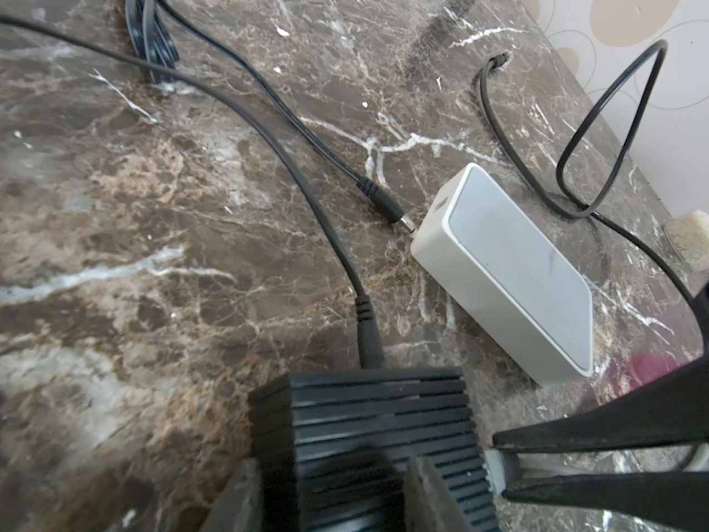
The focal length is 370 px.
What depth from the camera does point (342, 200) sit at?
172mm

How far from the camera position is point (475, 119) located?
29.9 centimetres

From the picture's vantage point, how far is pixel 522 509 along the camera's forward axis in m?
0.156

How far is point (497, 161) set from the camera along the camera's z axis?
0.289 metres

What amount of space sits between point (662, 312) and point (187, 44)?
0.415m

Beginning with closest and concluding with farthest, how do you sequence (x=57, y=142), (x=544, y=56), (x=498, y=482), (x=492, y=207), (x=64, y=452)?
(x=64, y=452) < (x=57, y=142) < (x=498, y=482) < (x=492, y=207) < (x=544, y=56)

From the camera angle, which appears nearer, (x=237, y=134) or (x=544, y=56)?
(x=237, y=134)

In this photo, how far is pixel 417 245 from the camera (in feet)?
0.597

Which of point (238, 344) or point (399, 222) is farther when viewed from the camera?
point (399, 222)

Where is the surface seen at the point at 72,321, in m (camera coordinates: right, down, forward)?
(-0.074, 0.013, 0.093)

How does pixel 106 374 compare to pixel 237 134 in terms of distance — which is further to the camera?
pixel 237 134

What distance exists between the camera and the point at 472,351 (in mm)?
180

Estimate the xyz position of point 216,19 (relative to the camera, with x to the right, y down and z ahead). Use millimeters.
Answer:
(-66, -110, 175)

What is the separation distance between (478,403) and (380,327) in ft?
0.184

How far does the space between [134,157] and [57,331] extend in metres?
0.059

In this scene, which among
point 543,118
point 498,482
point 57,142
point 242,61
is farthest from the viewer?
point 543,118

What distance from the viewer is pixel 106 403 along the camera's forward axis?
0.091m

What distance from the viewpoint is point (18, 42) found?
0.115 metres

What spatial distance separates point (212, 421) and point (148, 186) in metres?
0.074

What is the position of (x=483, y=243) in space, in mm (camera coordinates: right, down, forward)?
(60, -10, 182)

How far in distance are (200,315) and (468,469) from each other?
0.300ft

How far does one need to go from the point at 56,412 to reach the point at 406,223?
148 mm

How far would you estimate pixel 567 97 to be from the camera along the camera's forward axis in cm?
49.0
